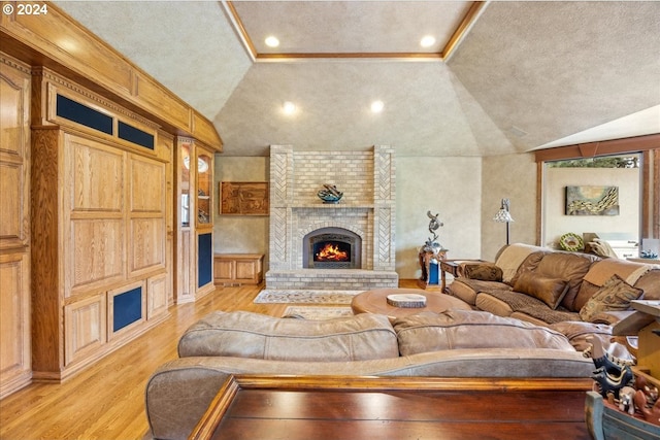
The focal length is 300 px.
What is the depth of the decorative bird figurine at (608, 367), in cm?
70.6
